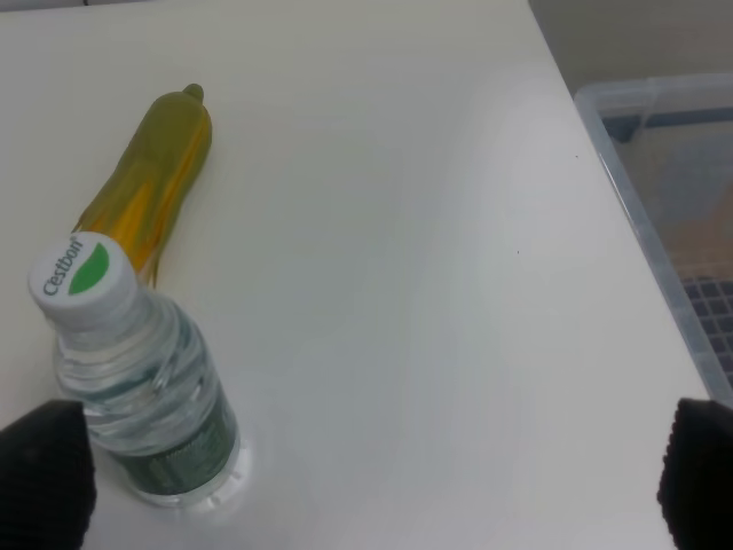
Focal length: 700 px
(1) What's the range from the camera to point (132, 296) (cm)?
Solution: 25.0cm
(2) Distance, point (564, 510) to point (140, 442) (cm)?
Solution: 21.9cm
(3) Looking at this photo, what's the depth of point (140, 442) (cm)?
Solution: 29.2cm
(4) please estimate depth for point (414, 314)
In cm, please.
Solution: 44.0cm
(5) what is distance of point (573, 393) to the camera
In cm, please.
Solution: 41.0cm
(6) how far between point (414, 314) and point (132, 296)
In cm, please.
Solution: 22.2cm
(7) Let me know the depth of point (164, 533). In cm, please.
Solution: 36.0cm
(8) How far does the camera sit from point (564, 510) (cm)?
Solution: 37.0cm
